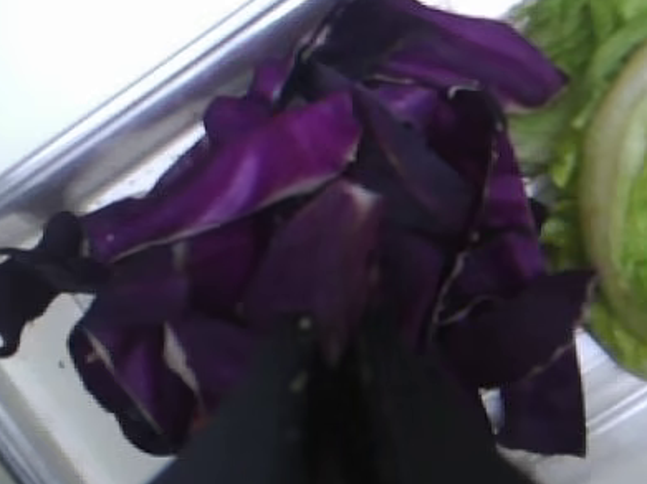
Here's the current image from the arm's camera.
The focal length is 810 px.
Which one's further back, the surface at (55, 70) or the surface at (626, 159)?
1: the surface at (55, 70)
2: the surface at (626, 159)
1

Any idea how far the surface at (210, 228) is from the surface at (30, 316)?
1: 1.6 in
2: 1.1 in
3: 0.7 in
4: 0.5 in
1

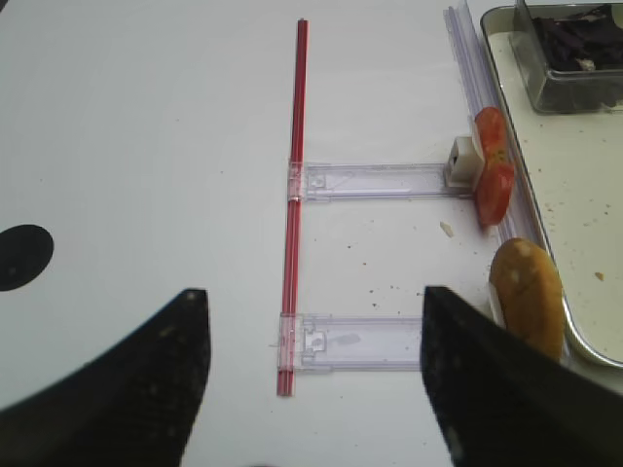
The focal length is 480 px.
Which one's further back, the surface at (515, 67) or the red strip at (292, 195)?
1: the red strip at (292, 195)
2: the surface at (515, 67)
2

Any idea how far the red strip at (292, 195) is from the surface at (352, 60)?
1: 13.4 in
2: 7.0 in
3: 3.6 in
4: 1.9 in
2

